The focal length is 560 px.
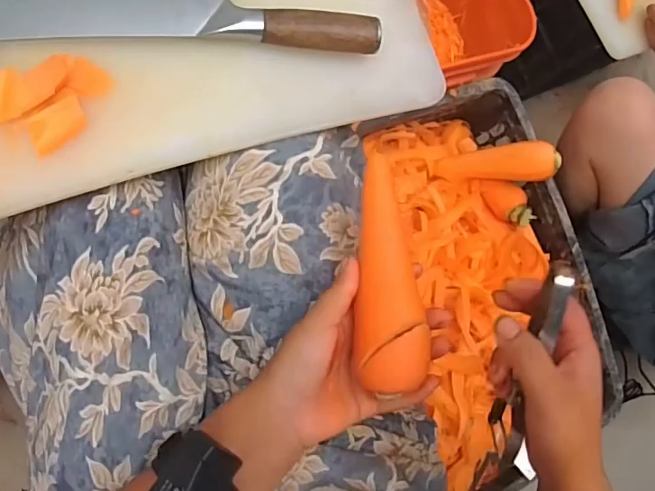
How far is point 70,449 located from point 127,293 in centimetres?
12.2

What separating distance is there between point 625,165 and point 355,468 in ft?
1.60

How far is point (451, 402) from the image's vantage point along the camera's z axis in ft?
1.90

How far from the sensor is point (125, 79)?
362 mm

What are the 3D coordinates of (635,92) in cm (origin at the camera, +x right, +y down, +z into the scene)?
(37.4, -18.5, 58.0)

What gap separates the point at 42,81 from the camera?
1.113ft

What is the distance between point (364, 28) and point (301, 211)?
0.15 metres

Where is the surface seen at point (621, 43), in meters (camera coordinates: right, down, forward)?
(0.394, -0.270, 0.632)

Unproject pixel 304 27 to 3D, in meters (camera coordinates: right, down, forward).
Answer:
(-0.017, -0.161, 0.388)

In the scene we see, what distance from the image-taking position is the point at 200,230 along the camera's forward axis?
0.43 metres

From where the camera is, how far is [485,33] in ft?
2.38

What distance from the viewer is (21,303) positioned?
17.08 inches

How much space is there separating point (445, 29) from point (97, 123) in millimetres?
563

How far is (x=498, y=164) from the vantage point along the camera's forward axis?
0.68 m

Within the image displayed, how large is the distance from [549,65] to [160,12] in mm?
648

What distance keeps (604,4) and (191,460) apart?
728mm

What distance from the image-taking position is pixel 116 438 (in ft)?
1.15

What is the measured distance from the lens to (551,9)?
724 millimetres
